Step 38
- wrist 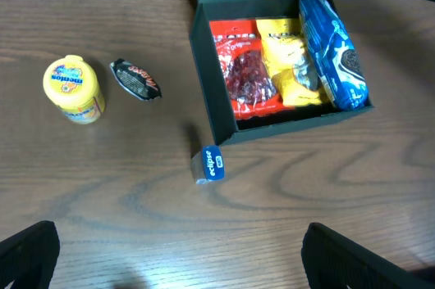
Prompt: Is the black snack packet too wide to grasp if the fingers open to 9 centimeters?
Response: No.

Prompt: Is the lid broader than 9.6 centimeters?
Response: No.

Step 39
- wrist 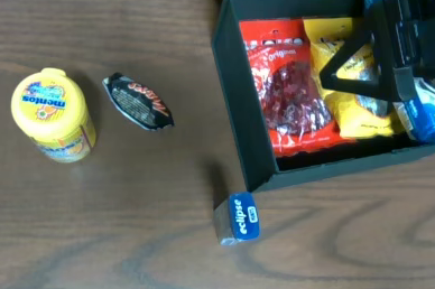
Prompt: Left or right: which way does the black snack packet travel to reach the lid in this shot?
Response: Left.

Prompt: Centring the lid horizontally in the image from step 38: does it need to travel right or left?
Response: Right.

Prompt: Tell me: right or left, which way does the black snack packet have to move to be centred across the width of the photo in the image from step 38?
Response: Right.

